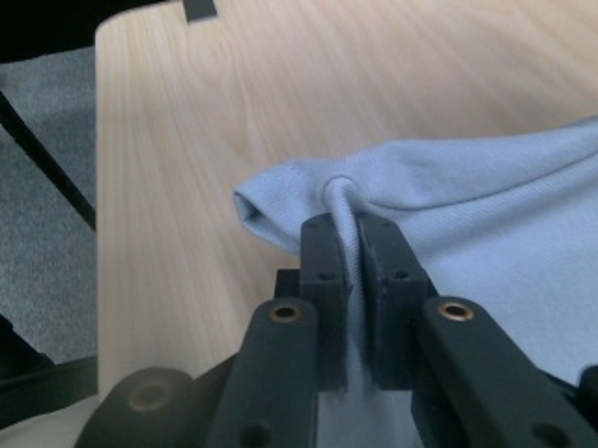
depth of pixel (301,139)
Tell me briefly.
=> The depth at pixel (301,139) is 0.200 m.
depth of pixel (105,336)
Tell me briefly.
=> The depth at pixel (105,336) is 0.150 m.
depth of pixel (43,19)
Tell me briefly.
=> The depth at pixel (43,19) is 1.163 m.
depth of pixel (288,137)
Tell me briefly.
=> The depth at pixel (288,137) is 0.201 m.
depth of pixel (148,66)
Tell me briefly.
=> The depth at pixel (148,66) is 0.250 m.
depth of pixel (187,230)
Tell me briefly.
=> The depth at pixel (187,230) is 0.174 m.
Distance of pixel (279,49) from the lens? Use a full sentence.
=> In this image, the depth of pixel (279,49) is roughly 0.246 m.
